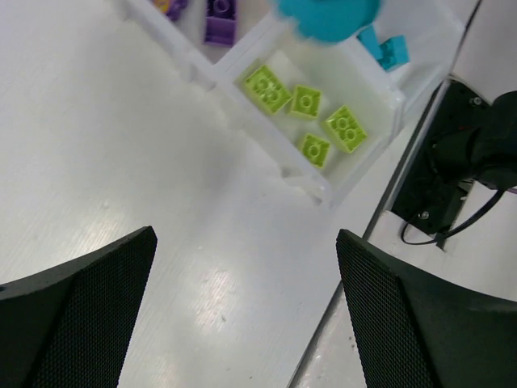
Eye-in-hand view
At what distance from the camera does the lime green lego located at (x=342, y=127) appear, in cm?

Approximately 36.5 centimeters.

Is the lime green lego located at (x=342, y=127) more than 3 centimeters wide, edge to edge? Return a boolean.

true

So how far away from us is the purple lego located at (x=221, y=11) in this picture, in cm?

The camera is 30.6 centimeters from the purple lego located at (x=221, y=11).

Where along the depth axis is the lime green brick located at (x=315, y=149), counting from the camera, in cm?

35.6 centimeters, roughly.

